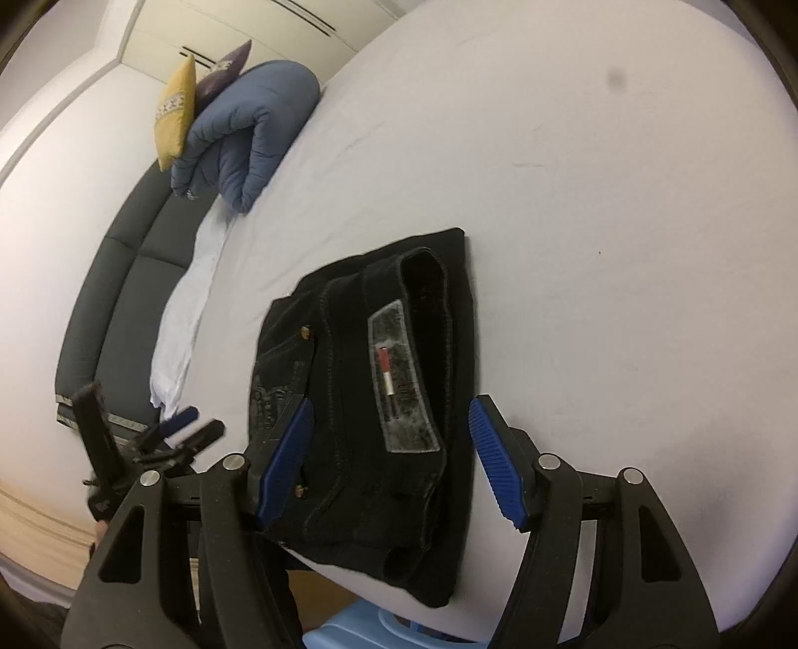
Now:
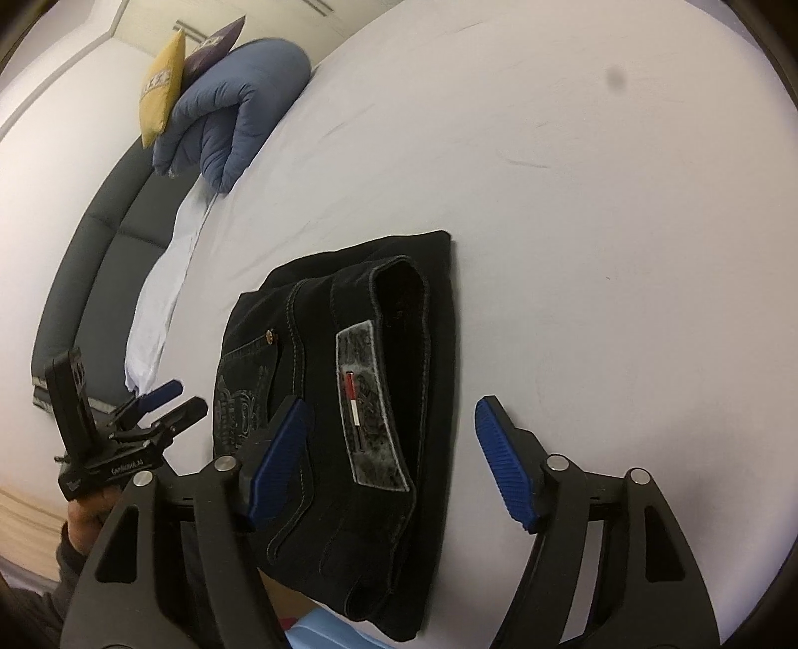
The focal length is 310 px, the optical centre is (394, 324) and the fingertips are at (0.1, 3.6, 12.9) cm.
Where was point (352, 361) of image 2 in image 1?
[385, 337]
